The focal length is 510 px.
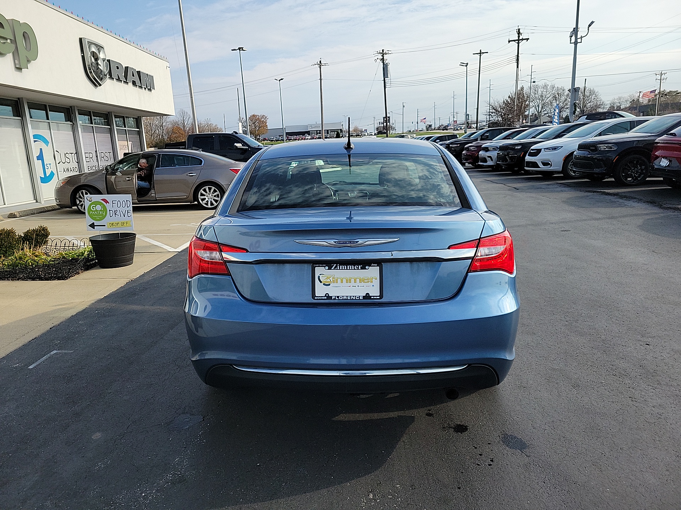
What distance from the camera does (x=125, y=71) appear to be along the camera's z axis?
18078mm

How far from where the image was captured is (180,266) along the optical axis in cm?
721

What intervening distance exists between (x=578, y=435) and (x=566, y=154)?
14655mm

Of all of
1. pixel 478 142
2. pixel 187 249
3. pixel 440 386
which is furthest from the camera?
pixel 478 142

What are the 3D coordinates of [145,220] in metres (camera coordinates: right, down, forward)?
(-4.57, -0.81, 11.92)

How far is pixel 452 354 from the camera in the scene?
2.50 metres

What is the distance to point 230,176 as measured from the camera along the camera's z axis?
1273cm

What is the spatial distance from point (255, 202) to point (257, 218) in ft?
1.24

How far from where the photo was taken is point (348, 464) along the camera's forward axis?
8.73 ft

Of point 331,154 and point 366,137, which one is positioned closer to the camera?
point 331,154

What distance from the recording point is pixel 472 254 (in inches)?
101

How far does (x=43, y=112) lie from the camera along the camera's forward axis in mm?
15531

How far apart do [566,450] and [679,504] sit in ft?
1.78

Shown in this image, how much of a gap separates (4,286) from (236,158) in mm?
12000

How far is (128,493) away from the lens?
2.48 metres

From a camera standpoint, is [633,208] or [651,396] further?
[633,208]

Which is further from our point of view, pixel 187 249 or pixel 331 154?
pixel 187 249

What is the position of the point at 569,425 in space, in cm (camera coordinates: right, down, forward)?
(133, 99, 296)

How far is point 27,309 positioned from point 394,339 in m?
4.72

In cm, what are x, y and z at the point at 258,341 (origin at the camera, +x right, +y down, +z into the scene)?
(-41, 43, 253)

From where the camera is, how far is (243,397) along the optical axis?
3.41 metres

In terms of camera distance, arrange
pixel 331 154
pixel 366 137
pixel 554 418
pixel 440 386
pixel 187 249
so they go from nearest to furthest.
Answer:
pixel 440 386
pixel 554 418
pixel 331 154
pixel 366 137
pixel 187 249

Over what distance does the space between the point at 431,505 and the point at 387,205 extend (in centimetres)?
158
